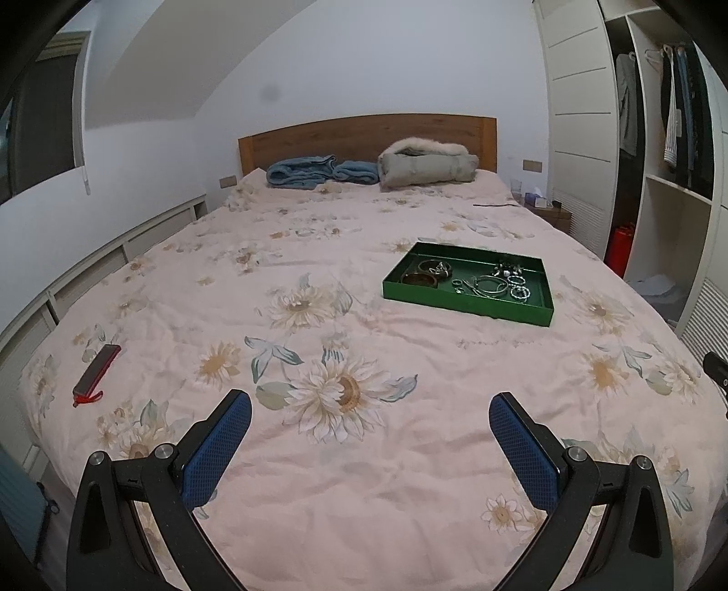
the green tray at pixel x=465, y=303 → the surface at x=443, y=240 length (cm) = 35
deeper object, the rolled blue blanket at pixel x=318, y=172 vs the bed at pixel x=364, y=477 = rolled blue blanket
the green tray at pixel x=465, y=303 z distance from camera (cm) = 45
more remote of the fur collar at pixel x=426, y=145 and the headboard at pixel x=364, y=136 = headboard
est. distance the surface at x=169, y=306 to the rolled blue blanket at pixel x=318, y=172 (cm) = 127
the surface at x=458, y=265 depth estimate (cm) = 60
